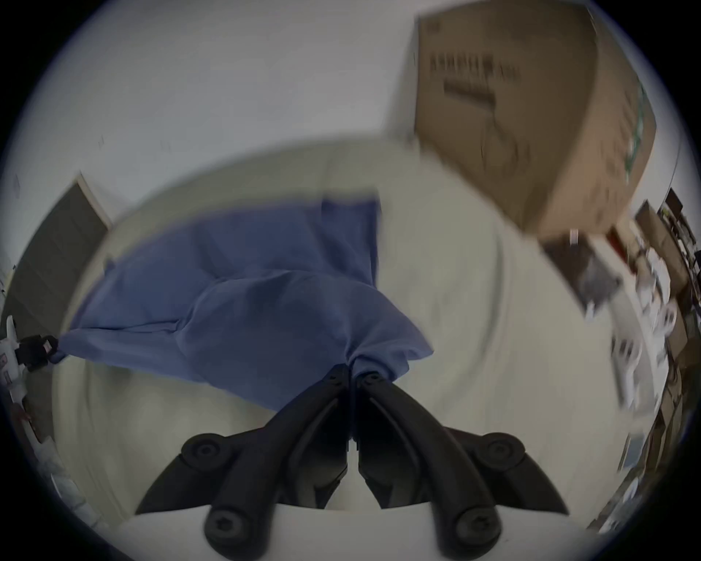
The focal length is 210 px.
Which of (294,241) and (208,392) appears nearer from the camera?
(208,392)

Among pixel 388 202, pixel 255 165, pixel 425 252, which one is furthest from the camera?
pixel 255 165

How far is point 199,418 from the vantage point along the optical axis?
0.405ft

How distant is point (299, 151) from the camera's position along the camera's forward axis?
16.06 inches

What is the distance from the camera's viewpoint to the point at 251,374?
0.475ft

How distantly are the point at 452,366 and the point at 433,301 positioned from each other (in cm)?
6.2

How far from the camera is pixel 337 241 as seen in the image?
21.8 cm

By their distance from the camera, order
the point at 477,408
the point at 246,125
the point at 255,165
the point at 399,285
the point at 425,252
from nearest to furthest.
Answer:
the point at 477,408
the point at 399,285
the point at 425,252
the point at 255,165
the point at 246,125

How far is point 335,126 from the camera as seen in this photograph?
0.531 metres

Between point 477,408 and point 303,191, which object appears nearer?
point 477,408

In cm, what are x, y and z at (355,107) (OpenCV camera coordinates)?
(1.7, -58.9, 54.7)

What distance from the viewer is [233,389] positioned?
0.138 m

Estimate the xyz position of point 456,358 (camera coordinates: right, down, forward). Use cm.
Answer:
(8.8, 6.4, 14.9)

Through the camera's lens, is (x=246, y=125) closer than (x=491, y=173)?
No

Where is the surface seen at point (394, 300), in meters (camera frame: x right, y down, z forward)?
(0.040, 0.017, 0.184)

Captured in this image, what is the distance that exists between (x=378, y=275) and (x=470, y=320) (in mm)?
98

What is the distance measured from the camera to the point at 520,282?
187mm

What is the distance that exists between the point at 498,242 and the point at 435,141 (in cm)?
38.8

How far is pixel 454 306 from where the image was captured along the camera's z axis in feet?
0.581

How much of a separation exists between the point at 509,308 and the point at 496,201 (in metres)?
0.215

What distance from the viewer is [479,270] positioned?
0.199 metres

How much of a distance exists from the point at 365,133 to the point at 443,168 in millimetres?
259

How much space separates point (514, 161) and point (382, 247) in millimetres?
305
